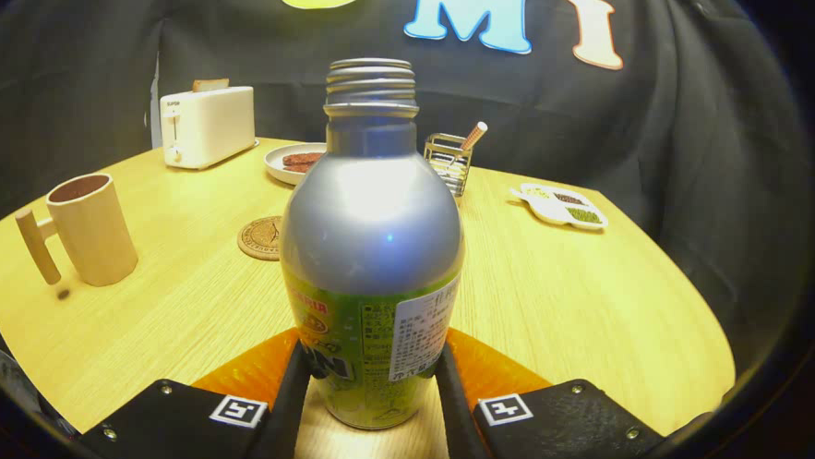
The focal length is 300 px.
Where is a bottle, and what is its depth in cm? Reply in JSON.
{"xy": [372, 236], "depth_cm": 7.8}
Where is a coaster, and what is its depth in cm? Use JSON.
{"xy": [259, 238], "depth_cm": 32.0}
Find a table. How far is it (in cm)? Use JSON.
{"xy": [587, 299], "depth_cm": 24.1}
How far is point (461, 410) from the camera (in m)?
0.072
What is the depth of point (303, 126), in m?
0.800
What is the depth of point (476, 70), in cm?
62.5
